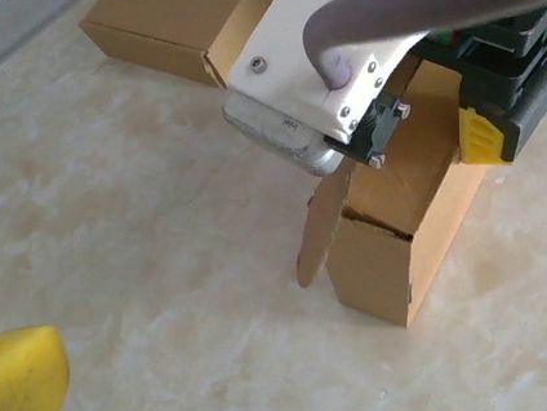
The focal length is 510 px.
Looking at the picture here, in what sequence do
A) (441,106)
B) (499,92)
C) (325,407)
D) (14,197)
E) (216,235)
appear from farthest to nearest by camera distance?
1. (14,197)
2. (216,235)
3. (325,407)
4. (441,106)
5. (499,92)

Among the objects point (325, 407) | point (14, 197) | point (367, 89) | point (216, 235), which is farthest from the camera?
point (14, 197)

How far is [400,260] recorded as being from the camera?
0.773 ft

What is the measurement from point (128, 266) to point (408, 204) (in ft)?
0.882

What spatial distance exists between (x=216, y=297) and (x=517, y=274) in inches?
8.54

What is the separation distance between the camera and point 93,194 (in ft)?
1.512

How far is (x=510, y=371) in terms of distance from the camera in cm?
31.7

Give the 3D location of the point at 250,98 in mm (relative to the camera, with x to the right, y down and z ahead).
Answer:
(-7, -35, 165)

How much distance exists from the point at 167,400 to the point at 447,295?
0.206 m

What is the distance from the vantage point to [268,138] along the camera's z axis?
16.0 cm

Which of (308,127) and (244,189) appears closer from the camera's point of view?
(308,127)

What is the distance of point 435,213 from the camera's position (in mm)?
241

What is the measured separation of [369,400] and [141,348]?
16.8cm

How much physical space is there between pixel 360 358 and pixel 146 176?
0.241 meters

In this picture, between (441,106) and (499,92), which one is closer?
(499,92)

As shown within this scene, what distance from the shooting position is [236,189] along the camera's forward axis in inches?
16.86

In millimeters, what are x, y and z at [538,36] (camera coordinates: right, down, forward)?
(92, -58, 165)

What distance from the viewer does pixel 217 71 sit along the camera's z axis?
459mm

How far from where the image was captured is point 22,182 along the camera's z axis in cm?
48.7

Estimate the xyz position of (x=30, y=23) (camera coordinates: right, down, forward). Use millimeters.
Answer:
(-289, -216, 610)

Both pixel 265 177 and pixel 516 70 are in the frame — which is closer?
pixel 516 70

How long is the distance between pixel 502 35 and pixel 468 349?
0.768 feet

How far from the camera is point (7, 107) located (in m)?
0.539
